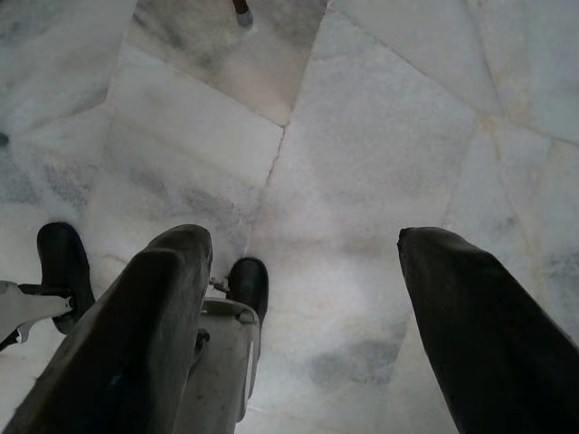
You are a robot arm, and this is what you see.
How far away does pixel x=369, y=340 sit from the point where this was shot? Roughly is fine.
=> 0.64 m
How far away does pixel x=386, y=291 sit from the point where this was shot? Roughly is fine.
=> 0.64 m
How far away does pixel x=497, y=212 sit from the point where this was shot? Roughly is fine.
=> 0.65 m
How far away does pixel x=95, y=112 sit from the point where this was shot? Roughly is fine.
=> 0.62 m
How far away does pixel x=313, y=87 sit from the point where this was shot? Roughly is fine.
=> 0.63 m
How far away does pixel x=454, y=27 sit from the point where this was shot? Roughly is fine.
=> 0.64 m
